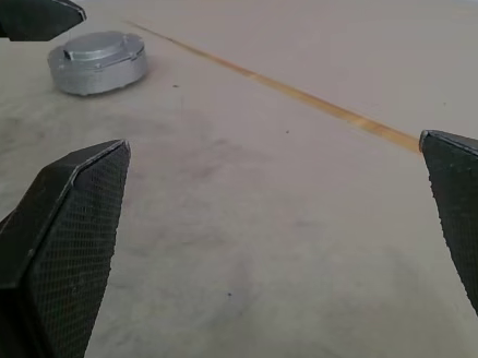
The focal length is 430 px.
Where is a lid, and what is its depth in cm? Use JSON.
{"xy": [98, 61], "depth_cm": 37.5}
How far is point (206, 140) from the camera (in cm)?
29.6
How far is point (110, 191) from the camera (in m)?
0.091
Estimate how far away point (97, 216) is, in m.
0.082
